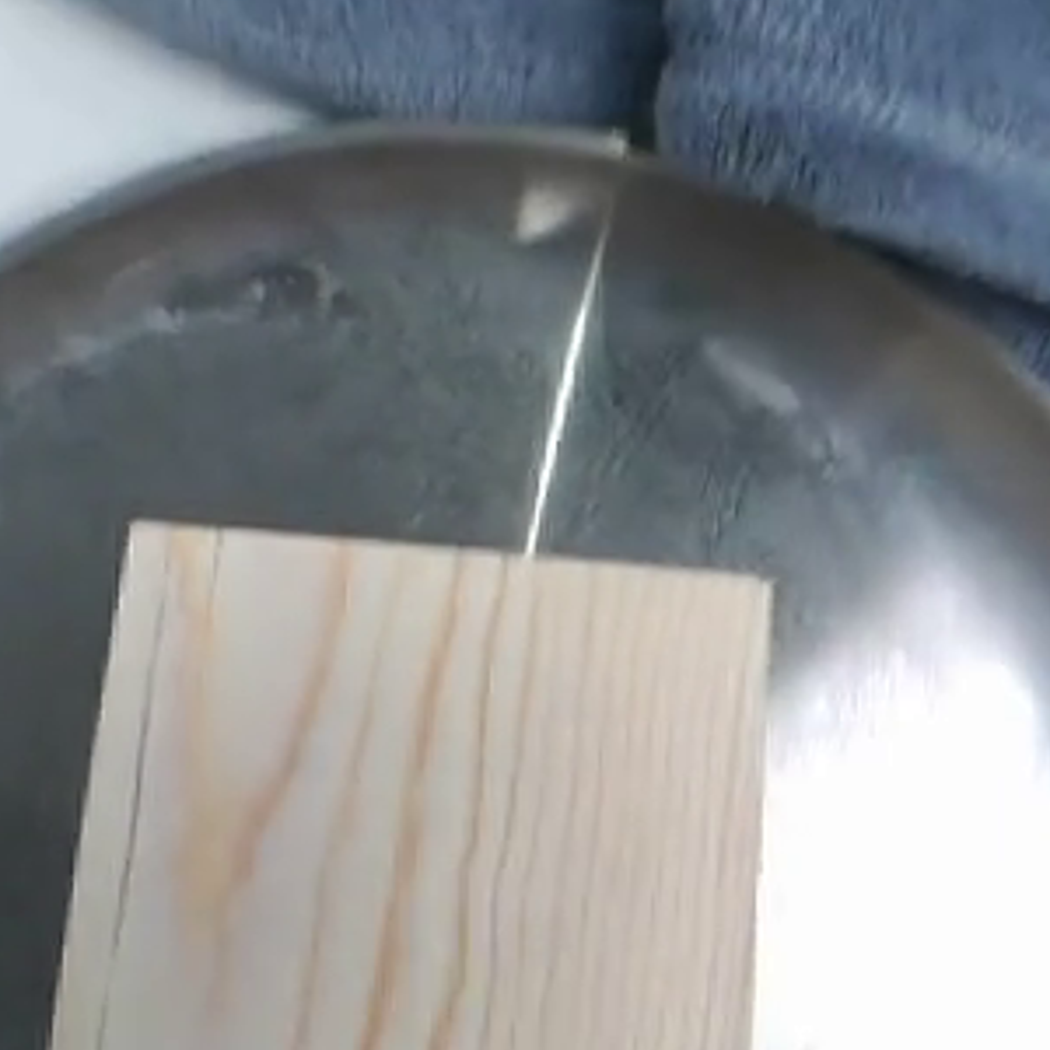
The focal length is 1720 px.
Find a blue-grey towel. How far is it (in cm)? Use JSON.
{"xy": [957, 22], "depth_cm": 25.5}
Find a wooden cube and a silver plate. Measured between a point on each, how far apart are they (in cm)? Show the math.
Wooden cube: pixel (414, 897), depth ≈ 19.4 cm
Silver plate: pixel (222, 355), depth ≈ 29.0 cm
Offset across the image ≈ 7.2 cm
Depth offset = 29.0 - 19.4 = 9.6 cm
Straight-line distance = sqrt(offset across the image^2 + depth offset^2) = sqrt(7.2^2 + 9.6^2) = 12.0 cm
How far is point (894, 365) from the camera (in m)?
0.287
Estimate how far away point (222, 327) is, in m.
0.291
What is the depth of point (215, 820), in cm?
19.5
